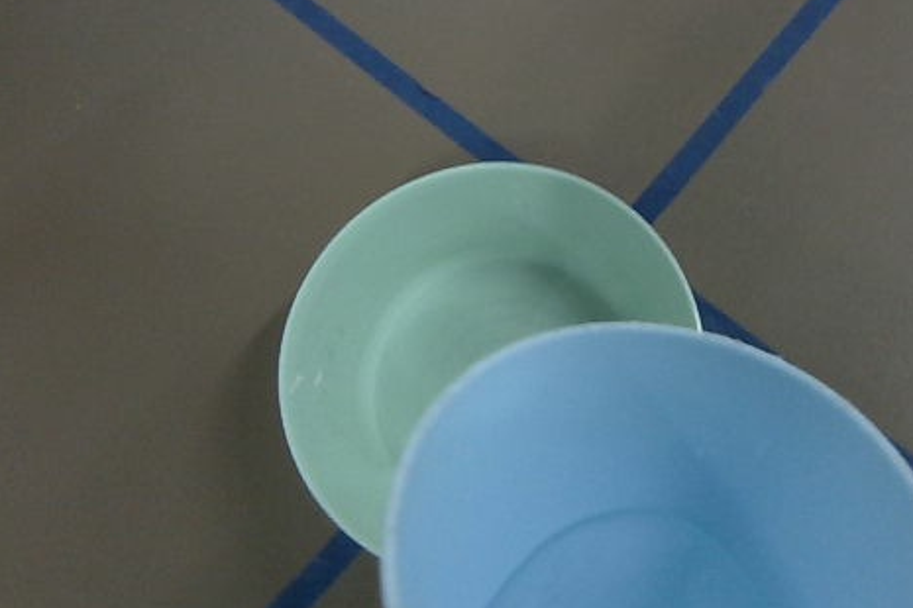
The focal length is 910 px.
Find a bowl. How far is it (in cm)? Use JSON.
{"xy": [460, 328], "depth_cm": 30.1}
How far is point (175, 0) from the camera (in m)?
0.372
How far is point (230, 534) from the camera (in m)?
0.283
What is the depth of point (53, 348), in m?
0.313
